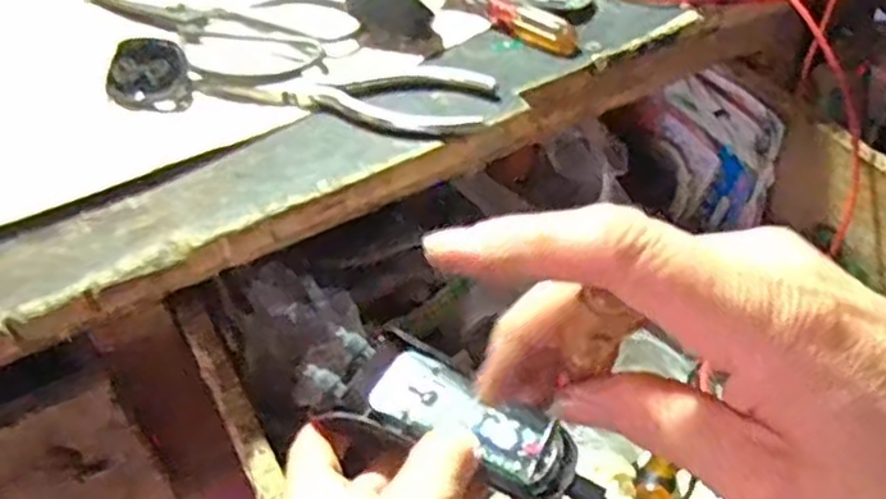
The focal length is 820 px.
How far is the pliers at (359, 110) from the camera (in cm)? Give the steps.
Edges: (196, 91), (498, 91)
Actual span parallel to the image plane ≈ 14.8 cm
Span in the image = 498 - 196 = 302 px
Distance from the camera = focal length · actual span / span in the image = 820 · 14.8 / 302 = 40.2 cm
